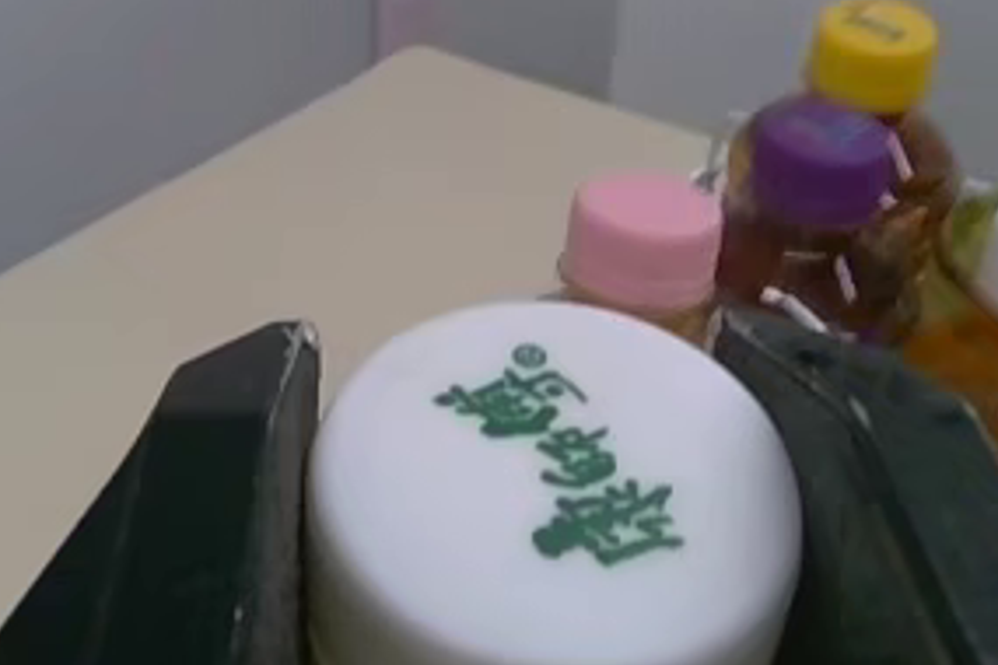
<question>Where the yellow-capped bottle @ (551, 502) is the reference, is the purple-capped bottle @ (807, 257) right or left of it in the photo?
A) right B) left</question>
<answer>A</answer>
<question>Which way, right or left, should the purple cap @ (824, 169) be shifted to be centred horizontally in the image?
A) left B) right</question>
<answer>A</answer>
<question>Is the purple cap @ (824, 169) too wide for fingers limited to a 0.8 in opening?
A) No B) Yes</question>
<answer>B</answer>
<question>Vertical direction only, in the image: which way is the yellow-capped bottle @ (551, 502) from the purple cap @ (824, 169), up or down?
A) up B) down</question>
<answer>B</answer>
